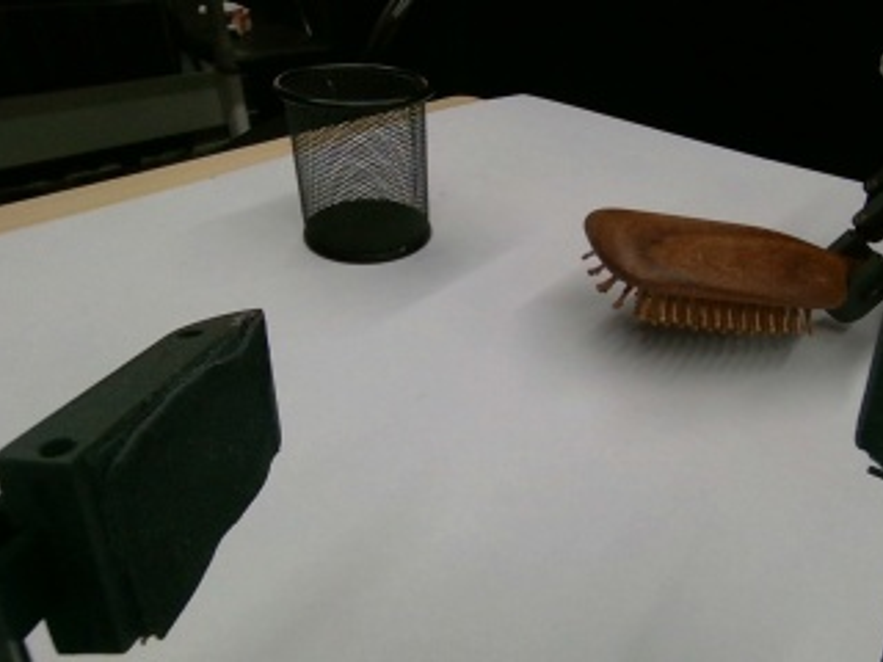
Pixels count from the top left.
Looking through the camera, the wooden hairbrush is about 0.29 m away.
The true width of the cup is 0.08 m.
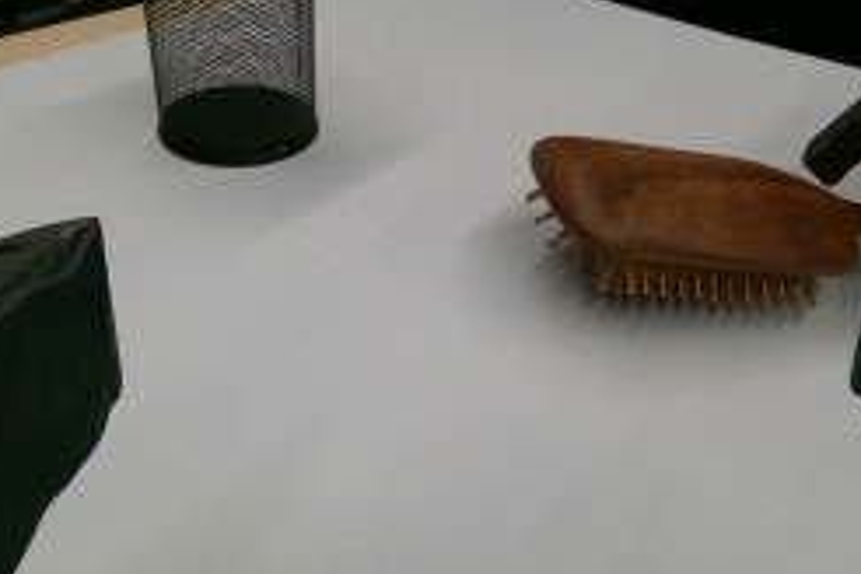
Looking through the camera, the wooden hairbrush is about 0.28 m away.
